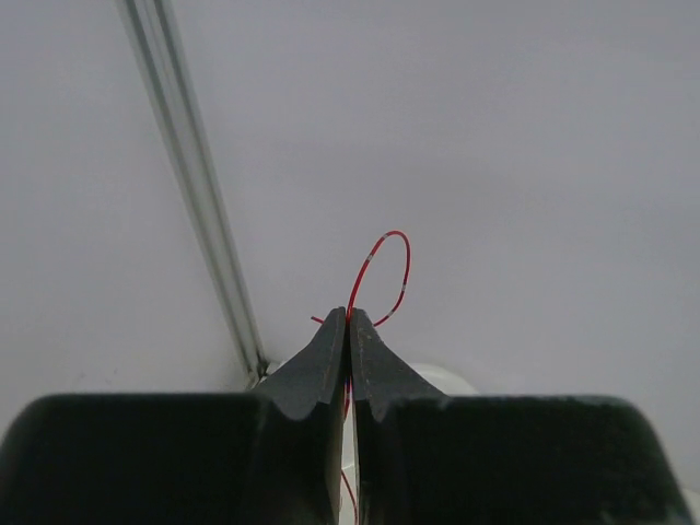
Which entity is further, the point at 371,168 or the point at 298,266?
the point at 298,266

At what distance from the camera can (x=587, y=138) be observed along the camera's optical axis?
295 millimetres

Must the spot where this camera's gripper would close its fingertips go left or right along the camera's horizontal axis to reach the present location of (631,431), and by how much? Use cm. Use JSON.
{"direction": "right", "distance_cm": 2.2}

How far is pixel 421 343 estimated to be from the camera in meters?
0.539

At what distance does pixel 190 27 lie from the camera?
355 millimetres

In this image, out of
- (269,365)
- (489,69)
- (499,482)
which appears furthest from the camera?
(269,365)

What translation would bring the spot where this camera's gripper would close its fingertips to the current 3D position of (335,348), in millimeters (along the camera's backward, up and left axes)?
(47, -1, -1)

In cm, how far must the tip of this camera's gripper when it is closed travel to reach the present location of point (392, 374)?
6.5

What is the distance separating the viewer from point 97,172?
353mm

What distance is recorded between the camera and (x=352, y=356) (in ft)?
0.325

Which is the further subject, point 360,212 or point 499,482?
point 360,212

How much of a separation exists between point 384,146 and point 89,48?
237 mm

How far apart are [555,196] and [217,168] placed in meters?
0.329

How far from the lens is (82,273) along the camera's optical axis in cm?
36.5

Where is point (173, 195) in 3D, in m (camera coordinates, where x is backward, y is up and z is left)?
(-0.444, 0.079, 0.171)

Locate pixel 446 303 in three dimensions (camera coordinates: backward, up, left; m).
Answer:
(-0.471, -0.036, -0.121)

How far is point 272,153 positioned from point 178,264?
0.563ft

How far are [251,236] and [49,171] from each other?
0.228 metres

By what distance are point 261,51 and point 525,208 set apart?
0.829 feet

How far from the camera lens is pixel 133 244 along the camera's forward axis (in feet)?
1.351

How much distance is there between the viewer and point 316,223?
0.457 metres

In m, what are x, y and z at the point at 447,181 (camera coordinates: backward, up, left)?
(-0.362, 0.077, -0.094)

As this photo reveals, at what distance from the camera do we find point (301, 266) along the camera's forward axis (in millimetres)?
519

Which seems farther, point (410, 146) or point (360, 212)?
point (360, 212)

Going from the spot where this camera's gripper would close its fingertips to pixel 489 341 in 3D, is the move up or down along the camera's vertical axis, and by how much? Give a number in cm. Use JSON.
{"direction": "down", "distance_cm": 6.5}

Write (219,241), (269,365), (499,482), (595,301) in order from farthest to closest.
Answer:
(269,365), (219,241), (595,301), (499,482)

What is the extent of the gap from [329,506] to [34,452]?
0.052 m
